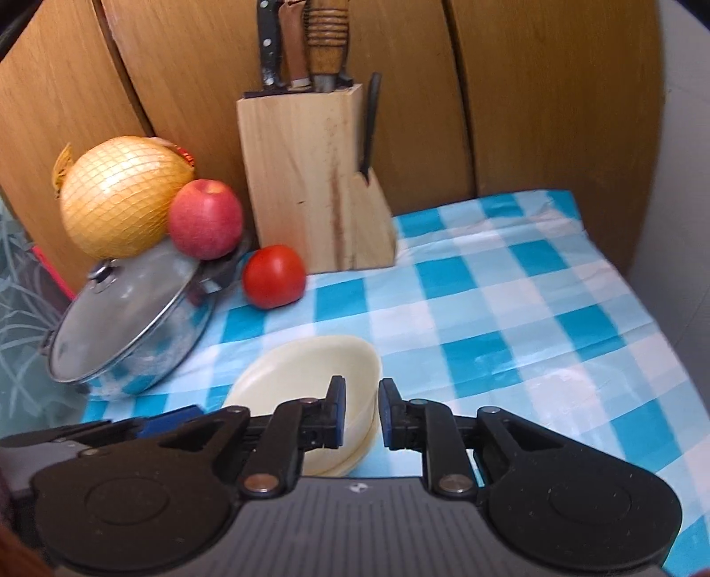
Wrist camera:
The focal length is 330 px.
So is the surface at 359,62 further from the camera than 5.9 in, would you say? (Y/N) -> Y
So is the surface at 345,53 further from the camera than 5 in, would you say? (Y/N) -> Y
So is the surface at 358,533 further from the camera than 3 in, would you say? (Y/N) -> N
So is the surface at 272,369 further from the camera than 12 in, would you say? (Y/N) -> N
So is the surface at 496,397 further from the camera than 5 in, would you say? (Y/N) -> Y
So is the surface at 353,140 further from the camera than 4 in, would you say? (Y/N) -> Y
